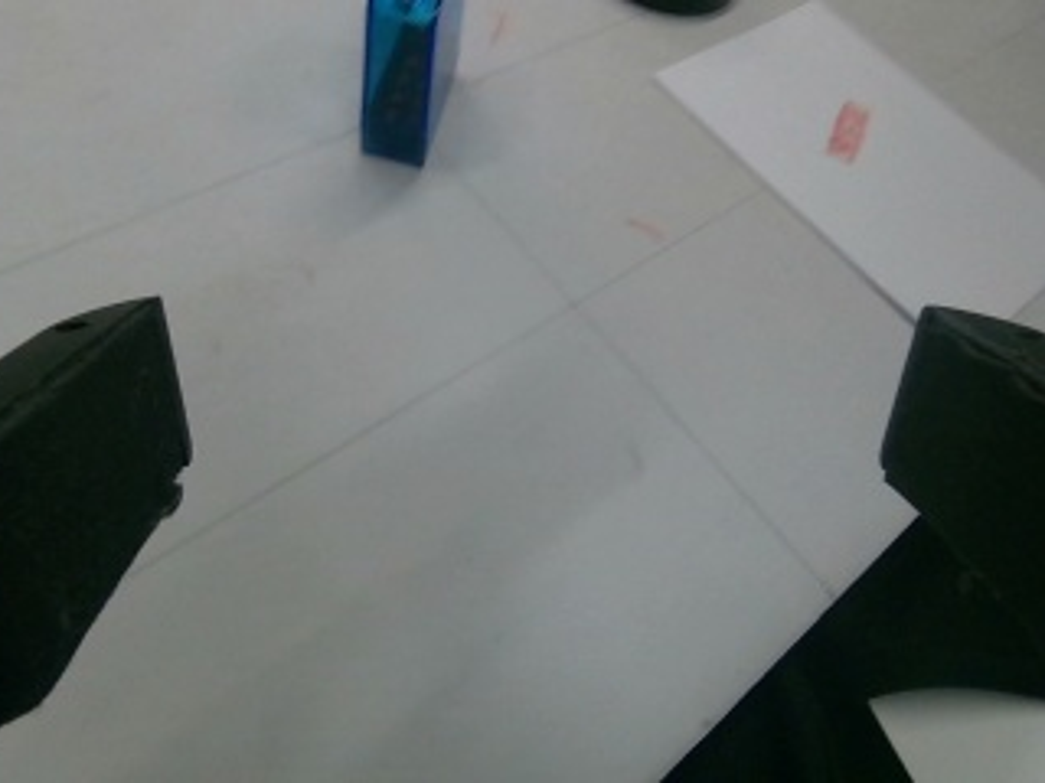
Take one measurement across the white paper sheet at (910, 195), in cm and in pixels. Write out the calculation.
True size ≈ 14.7 cm
Edge pixels: (721, 44), (1032, 293)
Apparent size = sqrt((1032 - 721)^2 + (293 - 44)^2) = 398 px
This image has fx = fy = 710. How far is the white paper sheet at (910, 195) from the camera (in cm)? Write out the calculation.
Depth = focal length * true size / apparent size = 710 * 14.7 / 398 = 26.2 cm
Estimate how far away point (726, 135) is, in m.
0.258
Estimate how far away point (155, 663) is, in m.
0.150
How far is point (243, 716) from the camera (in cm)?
14.8
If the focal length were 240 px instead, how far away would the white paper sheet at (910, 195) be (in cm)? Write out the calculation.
Depth = focal length * true size / apparent size = 240 * 14.7 / 398 = 8.9 cm
